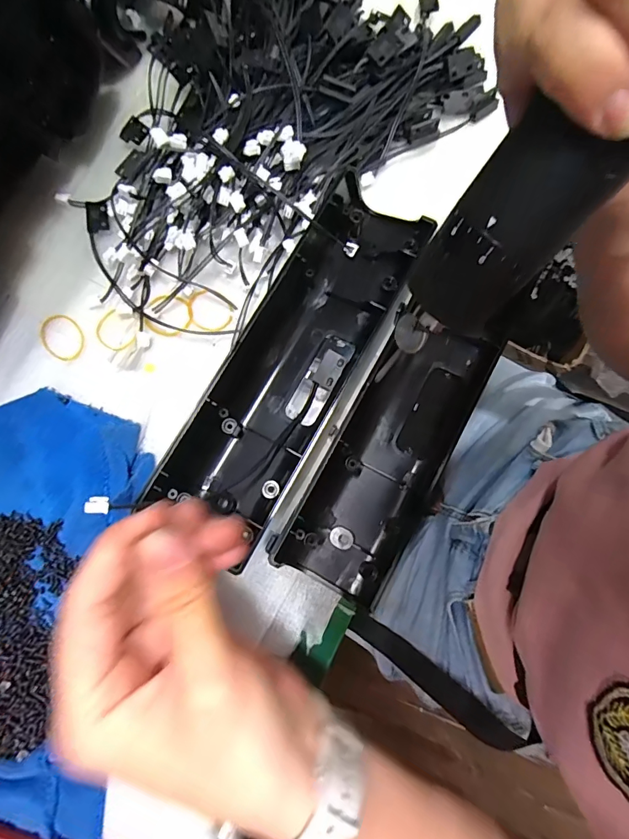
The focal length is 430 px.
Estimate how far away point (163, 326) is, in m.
0.29
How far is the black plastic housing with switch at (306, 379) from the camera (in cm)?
27.9
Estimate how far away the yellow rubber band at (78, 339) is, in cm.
28.3
